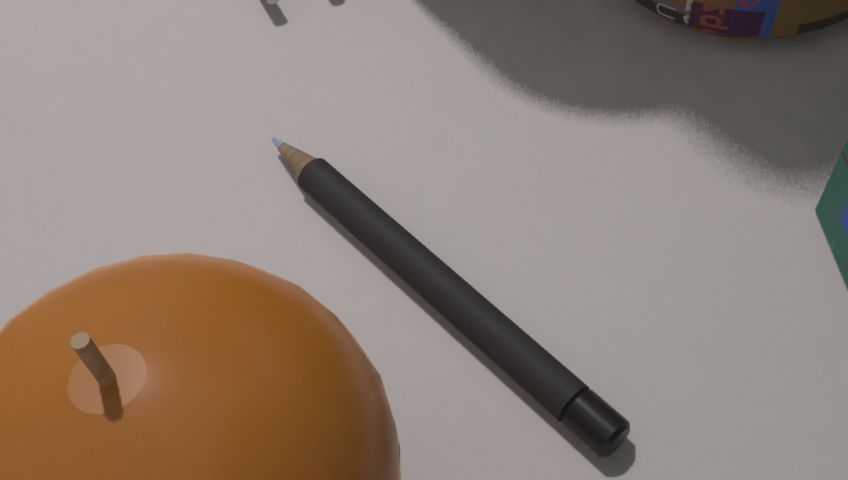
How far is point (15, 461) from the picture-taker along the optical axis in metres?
0.120

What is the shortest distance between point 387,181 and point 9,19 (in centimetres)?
14.3

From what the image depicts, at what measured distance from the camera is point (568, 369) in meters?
0.191

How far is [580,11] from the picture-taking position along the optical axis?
0.271 metres

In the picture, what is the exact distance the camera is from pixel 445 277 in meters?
0.204

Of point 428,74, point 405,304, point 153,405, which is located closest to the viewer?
point 153,405

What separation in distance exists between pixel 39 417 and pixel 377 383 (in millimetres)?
53

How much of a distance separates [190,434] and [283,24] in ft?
0.593

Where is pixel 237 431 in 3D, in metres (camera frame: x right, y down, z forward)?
(-0.025, 0.026, 0.123)

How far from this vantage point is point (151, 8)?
28.5 cm

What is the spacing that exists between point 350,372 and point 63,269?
11.5 cm

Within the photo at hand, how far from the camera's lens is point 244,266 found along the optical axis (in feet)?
0.493

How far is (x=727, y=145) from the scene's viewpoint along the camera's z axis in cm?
23.6

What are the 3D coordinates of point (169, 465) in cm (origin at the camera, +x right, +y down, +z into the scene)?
(-3.3, 3.0, 11.8)

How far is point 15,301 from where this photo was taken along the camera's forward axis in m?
0.219

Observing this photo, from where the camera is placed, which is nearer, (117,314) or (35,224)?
(117,314)

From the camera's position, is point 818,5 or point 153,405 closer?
point 153,405
